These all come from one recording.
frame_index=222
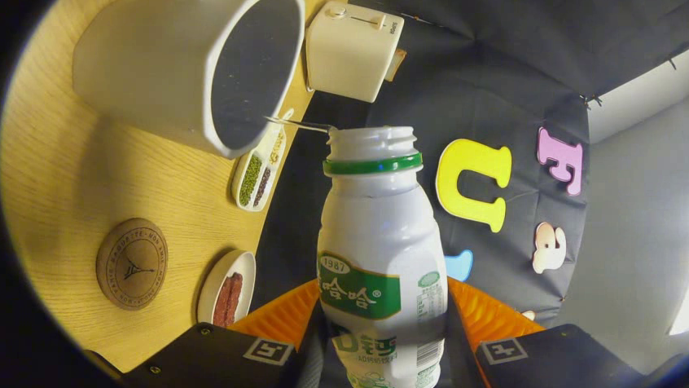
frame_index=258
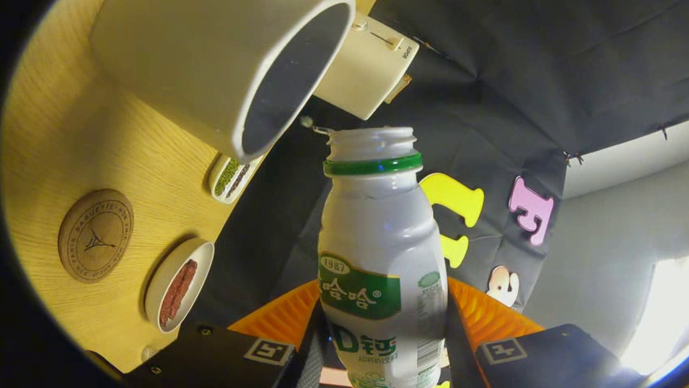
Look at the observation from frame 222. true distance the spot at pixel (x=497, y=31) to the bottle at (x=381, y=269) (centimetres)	109.6
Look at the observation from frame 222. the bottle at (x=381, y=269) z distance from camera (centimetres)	9.0
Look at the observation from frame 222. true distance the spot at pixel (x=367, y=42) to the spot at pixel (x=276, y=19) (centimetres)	34.8
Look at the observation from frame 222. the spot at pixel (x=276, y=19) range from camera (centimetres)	9.8
